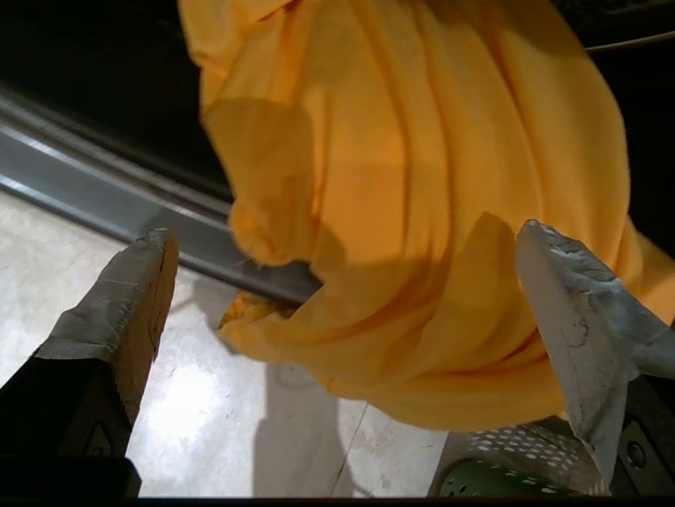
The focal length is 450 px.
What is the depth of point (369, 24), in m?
0.175
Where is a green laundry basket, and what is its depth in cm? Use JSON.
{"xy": [476, 485], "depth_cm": 58.8}
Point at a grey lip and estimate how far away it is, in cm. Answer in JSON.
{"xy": [68, 183], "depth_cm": 26.2}
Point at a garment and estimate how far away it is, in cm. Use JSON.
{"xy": [406, 177], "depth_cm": 15.2}
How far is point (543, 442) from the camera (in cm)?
66.3
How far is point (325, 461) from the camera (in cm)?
58.5
